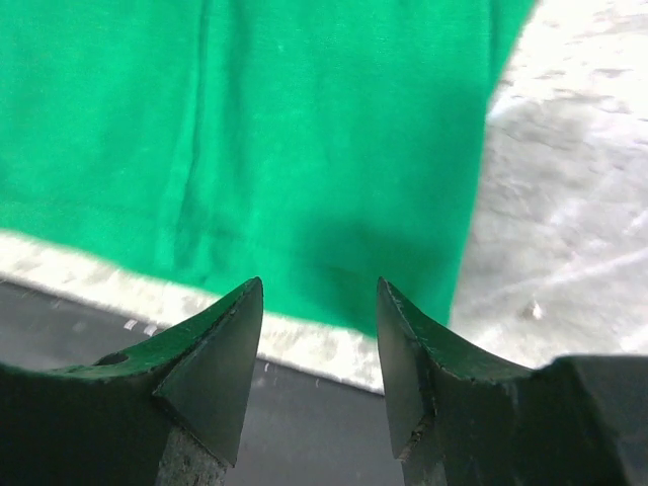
Depth reading at the spot at [409, 449]?
a: 0.039 m
b: 0.083 m
b
Depth reading at the spot at [479, 16]?
a: 0.135 m
b: 0.068 m
c: 0.268 m
a
Depth reading at the spot at [407, 398]?
a: 0.021 m
b: 0.042 m
c: 0.085 m
d: 0.010 m
c
